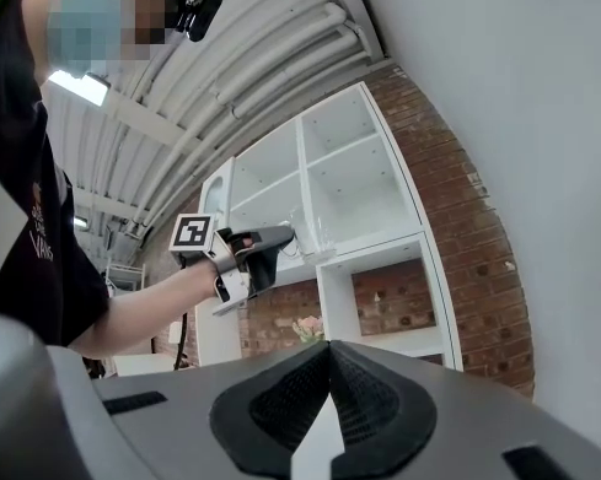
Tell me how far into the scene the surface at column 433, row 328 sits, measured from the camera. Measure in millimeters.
447 millimeters
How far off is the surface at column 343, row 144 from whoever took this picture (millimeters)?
867 millimeters
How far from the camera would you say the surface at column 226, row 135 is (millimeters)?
1514 millimeters
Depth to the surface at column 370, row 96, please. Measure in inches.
21.4 inches
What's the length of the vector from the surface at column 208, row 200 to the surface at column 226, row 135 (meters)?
0.887 meters
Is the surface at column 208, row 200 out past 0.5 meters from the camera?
yes
